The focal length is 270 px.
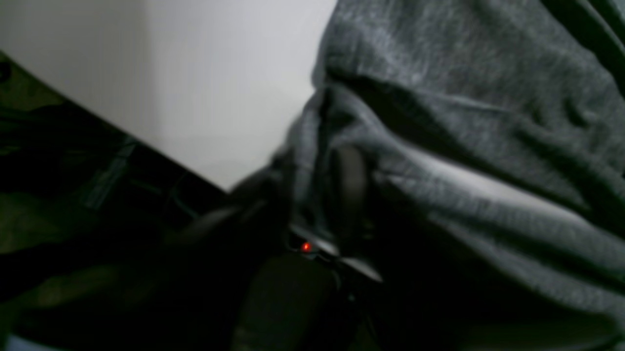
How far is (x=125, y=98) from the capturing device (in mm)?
134

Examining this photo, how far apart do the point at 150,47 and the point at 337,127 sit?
4.17 inches

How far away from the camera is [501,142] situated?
5.48 inches

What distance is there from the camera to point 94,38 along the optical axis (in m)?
0.133

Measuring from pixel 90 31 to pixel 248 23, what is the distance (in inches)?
3.13

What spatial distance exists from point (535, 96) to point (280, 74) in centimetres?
13.7

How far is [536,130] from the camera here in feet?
0.456

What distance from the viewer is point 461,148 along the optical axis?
0.451 ft

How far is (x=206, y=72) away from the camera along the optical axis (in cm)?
13.8

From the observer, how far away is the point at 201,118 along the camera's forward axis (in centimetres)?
13.7

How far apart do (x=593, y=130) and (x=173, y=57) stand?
0.229 meters

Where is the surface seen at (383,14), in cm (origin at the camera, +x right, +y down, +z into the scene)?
(3.3, -8.3, 13.4)

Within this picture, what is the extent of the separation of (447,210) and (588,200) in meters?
0.088

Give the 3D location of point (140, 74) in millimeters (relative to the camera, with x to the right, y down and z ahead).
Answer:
(-91, -53, 135)

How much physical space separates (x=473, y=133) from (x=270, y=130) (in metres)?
0.106

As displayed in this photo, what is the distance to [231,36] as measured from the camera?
14.0cm

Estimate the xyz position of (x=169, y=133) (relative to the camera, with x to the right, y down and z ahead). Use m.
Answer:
(-0.076, -0.023, 0.135)

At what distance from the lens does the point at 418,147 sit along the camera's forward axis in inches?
5.41
